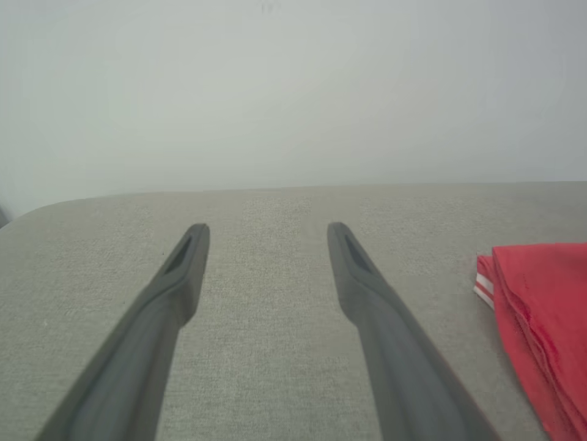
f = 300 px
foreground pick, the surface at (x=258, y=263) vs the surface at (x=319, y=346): the surface at (x=319, y=346)
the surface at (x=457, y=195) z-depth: 43 cm
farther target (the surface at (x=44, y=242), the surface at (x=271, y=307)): the surface at (x=44, y=242)
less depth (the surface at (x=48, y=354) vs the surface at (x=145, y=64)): the surface at (x=48, y=354)
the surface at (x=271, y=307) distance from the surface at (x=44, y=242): 30 cm
